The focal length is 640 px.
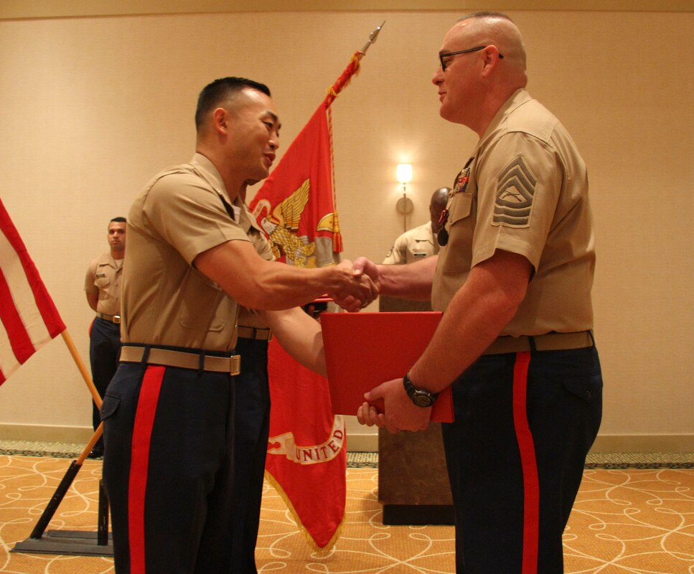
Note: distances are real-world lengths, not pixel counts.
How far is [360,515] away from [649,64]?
412cm

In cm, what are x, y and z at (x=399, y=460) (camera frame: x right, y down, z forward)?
(27, 89, 326)

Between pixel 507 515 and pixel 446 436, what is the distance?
0.22 m

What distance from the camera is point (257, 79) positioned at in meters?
5.18

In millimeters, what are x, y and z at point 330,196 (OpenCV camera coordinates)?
(-82, -446, 3149)

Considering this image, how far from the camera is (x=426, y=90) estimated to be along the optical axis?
5.06 metres

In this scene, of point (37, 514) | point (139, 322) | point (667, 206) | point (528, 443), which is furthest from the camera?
point (667, 206)

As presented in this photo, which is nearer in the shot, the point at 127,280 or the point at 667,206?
the point at 127,280

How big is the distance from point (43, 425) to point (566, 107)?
4918 mm

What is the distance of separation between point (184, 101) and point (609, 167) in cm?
346

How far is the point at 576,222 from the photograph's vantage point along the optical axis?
1299mm

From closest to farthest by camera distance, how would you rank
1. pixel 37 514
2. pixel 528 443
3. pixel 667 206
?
pixel 528 443 → pixel 37 514 → pixel 667 206

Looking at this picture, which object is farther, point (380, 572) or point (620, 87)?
point (620, 87)

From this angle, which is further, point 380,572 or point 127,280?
point 380,572

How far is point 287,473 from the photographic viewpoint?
290cm

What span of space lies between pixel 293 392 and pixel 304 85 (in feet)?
9.91

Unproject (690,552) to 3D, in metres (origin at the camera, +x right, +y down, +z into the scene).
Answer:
(1.53, 1.18, 2.83)

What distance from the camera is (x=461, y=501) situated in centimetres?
135

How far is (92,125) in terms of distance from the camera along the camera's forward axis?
5255 millimetres

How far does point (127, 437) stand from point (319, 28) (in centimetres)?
437

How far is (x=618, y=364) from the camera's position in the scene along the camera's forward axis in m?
4.98

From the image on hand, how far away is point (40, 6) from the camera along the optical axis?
5.28 meters

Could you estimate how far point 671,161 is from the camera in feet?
16.4
